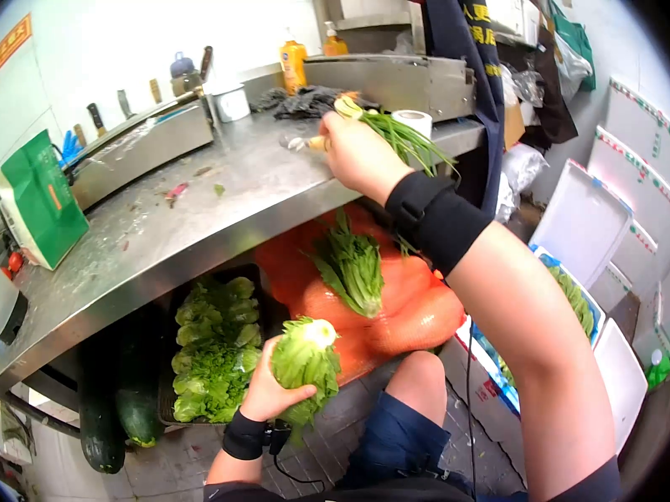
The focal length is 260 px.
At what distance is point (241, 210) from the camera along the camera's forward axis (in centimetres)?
30.7

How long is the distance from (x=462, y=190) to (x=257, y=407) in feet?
2.38

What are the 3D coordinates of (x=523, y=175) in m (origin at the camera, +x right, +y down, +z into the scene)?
(0.798, -0.313, 0.834)

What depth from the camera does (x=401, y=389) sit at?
449 mm

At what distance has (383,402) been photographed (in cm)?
46.5

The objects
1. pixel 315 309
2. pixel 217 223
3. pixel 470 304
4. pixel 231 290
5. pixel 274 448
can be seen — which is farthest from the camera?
pixel 231 290

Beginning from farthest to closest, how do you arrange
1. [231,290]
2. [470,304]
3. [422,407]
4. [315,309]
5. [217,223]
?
[231,290]
[315,309]
[422,407]
[217,223]
[470,304]

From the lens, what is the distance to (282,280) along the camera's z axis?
31.42 inches

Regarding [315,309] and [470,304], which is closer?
[470,304]

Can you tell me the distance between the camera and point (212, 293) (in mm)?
830

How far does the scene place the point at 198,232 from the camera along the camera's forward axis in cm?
28.7

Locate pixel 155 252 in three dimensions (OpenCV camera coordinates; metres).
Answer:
(-0.227, 0.002, 0.271)

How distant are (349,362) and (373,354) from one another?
0.207 ft

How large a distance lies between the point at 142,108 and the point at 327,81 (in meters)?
0.68

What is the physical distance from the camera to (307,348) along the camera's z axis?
1.036 feet

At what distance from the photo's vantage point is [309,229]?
28.39 inches

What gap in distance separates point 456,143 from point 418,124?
11.3cm

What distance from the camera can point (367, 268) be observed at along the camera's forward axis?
0.57 metres

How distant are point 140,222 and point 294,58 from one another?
70.4 centimetres

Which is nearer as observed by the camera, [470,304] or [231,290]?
[470,304]

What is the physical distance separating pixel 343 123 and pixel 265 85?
627 millimetres

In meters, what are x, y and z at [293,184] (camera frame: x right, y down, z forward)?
(-0.054, -0.087, 0.330)
